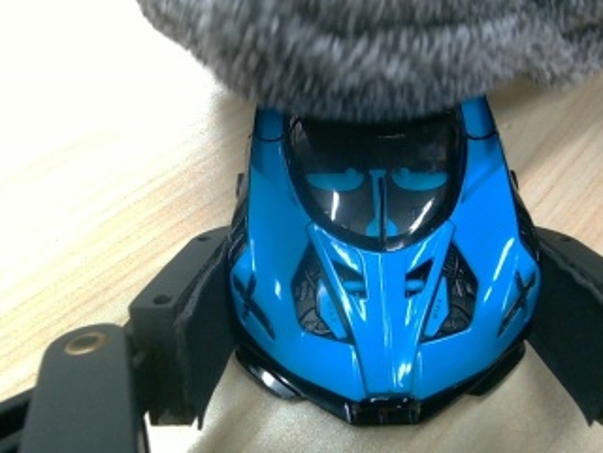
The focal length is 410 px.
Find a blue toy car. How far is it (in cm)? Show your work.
Position in the image: (385, 270)
Edges: (231, 271), (537, 255)
Span in pixels = √((537 − 231)² + (271 − 255)²) = 306 px
Real span ≈ 5.8 cm
Distance from the camera = focal length × real span / span in pixels = 410 × 5.8 / 306 = 7.8 cm
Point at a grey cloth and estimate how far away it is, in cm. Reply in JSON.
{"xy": [362, 61], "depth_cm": 8.1}
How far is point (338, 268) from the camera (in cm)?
7.8
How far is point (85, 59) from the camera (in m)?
0.154
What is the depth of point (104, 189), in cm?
12.4
